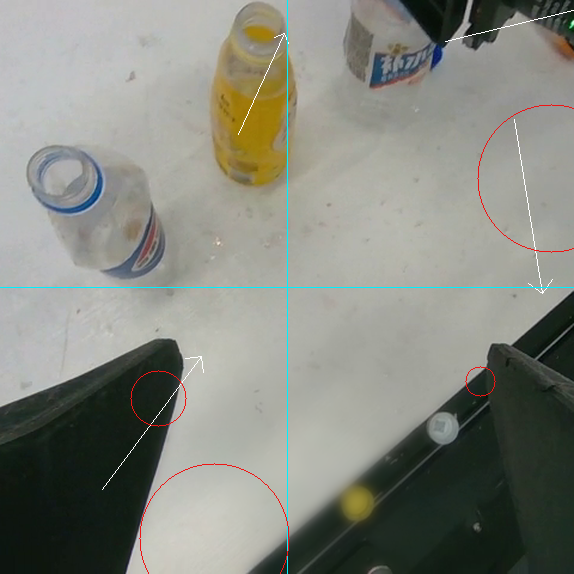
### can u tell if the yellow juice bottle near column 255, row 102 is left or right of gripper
left

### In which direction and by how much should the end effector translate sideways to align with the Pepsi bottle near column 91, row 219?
left 12.3cm

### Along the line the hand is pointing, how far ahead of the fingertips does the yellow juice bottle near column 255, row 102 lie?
21.2cm

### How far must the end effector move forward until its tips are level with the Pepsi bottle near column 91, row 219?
10.5cm

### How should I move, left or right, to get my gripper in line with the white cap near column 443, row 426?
right

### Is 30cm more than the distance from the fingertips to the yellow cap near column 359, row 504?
no

